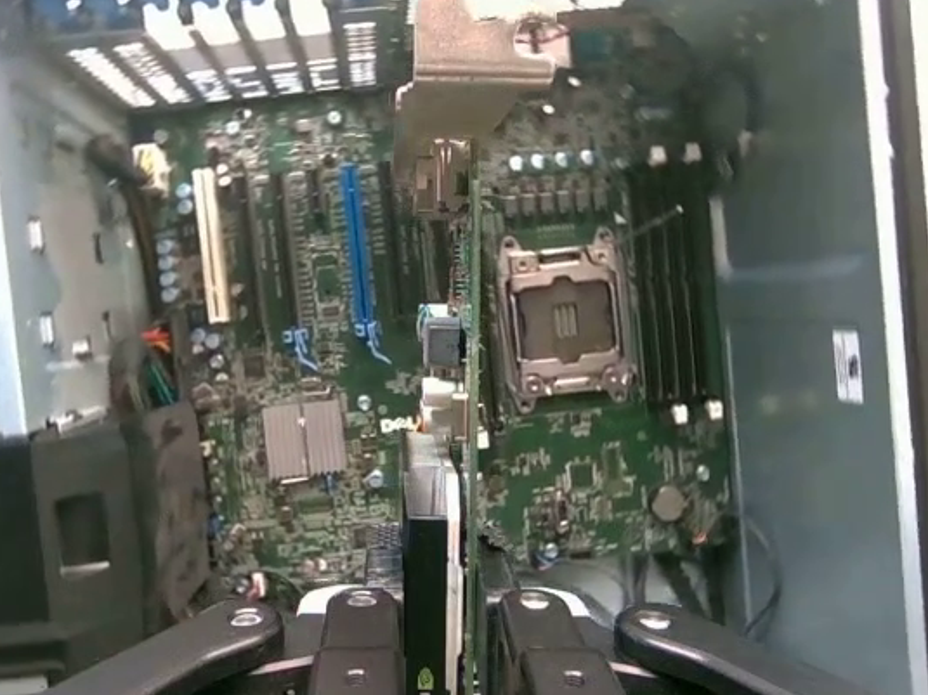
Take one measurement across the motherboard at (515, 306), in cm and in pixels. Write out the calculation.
Actual size ~ 31.3 cm
Opposite edges: (170, 354), (712, 279)
Apparent size = sqrt((712 - 170)**2 + (354 - 279)**2) = 547 px
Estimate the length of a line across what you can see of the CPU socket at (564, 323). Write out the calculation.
Actual size ~ 8.3 cm
Opposite edges: (558, 249), (571, 392)
Apparent size = sqrt((571 - 558)**2 + (392 - 249)**2) = 144 px
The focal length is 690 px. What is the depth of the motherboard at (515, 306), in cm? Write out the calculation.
Depth = focal length * actual size / apparent size = 690 * 31.3 / 547 = 39.5 cm
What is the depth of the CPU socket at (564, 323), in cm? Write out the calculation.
Depth = focal length * actual size / apparent size = 690 * 8.3 / 144 = 39.8 cm
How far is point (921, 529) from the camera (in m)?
0.256
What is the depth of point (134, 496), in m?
0.284
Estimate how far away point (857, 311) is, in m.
0.282
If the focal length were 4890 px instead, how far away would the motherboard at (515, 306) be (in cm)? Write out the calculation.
Depth = focal length * actual size / apparent size = 4890 * 31.3 / 547 = 279.8 cm
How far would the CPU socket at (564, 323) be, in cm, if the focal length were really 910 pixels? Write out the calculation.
Depth = focal length * actual size / apparent size = 910 * 8.3 / 144 = 52.5 cm
